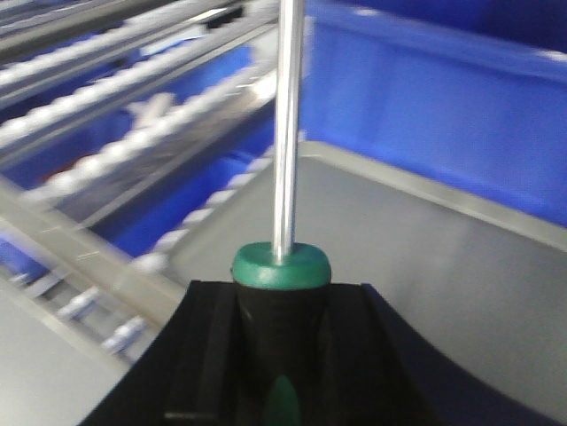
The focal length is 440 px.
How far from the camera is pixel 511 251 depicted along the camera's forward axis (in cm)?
39.7

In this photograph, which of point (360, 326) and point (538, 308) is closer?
point (360, 326)

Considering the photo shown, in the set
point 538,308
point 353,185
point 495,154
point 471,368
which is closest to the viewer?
point 471,368

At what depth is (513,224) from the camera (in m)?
0.42

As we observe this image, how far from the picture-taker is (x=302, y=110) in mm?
518

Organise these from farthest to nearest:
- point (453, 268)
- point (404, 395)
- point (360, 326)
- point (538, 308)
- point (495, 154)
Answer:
point (495, 154) > point (453, 268) > point (538, 308) > point (360, 326) > point (404, 395)

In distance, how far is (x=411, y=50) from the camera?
405mm

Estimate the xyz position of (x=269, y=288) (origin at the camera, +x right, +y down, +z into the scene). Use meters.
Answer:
(-0.003, 0.020, 0.097)

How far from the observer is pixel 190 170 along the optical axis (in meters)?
0.50

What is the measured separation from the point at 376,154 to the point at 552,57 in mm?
195

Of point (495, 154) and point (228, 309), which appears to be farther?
point (495, 154)

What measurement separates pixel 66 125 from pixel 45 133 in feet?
0.11

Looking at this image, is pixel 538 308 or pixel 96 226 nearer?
pixel 538 308

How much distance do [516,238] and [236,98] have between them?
0.36 m

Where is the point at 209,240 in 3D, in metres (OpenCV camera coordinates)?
(-0.068, 0.038, 0.408)

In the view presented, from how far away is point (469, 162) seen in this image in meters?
0.44

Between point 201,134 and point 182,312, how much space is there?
1.426ft

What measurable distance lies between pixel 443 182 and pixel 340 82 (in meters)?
0.15

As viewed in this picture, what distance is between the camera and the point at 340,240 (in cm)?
40.9

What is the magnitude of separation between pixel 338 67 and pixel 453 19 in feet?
1.47

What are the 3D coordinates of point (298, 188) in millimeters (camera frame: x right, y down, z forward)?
(16, -11, 464)

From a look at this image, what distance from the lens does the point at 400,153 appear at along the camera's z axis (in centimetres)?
47.8

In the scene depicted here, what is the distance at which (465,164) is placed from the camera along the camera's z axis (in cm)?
44.3
